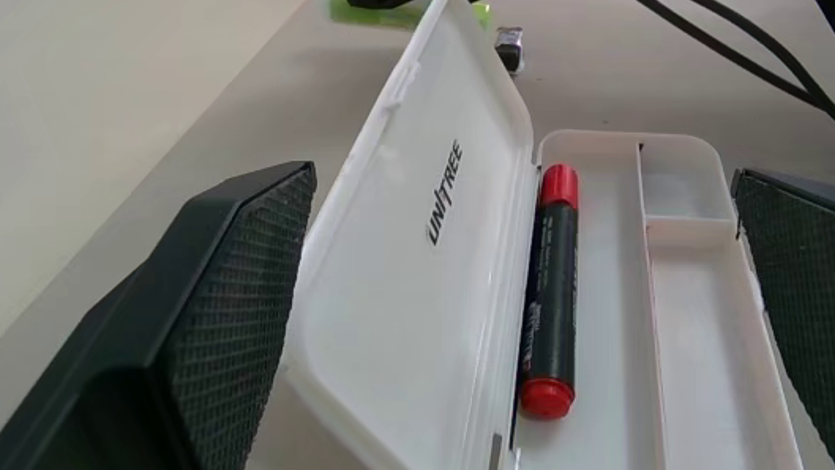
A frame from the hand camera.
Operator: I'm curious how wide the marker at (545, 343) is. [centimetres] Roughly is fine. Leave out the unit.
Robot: 2
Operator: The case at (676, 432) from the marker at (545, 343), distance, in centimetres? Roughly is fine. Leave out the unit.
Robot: 5
